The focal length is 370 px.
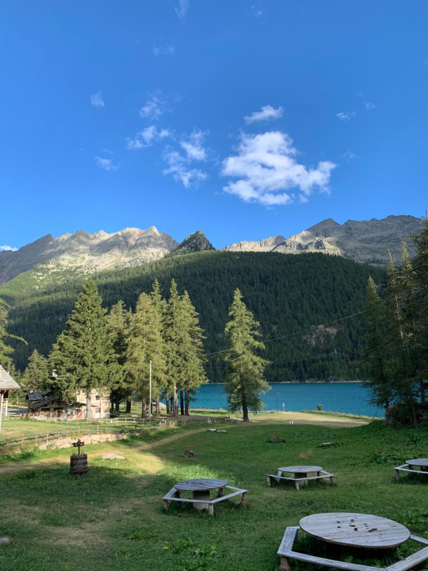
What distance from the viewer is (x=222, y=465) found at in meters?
20.4

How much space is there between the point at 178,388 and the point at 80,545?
47.0m

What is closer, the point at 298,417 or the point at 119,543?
the point at 119,543

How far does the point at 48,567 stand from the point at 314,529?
5.33 meters

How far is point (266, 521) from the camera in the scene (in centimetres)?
1070

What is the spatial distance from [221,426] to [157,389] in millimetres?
10206

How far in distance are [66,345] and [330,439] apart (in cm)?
3261

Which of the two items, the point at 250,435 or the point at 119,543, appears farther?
the point at 250,435

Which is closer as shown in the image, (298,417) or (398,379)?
(398,379)

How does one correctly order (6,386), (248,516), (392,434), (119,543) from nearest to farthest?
(119,543) → (248,516) → (392,434) → (6,386)

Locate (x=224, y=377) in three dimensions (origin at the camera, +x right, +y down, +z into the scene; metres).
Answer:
(1.47, 12.62, 50.53)

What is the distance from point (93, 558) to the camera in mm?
7906

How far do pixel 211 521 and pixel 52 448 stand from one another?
57.5ft

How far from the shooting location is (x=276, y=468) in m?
19.3

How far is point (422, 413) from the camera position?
2889 centimetres

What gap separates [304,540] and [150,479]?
11.0 metres

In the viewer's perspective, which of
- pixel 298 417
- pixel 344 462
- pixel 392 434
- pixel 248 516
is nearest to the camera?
pixel 248 516

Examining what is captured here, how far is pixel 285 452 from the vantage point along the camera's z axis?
2473 centimetres

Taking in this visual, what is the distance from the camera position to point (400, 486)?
13.7 metres

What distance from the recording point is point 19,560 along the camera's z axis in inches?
291

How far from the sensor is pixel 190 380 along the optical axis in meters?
51.8

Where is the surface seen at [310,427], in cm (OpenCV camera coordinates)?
(1030, 1523, 3941)

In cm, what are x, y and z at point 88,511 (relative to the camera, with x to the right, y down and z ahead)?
(-400, 723, 1174)
